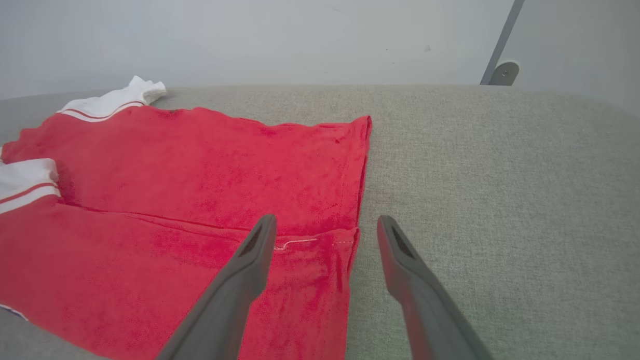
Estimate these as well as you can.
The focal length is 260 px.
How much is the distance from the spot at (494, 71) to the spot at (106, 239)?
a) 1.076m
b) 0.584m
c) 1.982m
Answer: b
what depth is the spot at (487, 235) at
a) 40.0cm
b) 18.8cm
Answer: b
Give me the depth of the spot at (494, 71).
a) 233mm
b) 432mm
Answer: b
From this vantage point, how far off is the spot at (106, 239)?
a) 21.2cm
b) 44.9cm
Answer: a
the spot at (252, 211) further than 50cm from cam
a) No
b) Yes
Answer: a
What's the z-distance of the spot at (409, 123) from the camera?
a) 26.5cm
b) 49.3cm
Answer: a
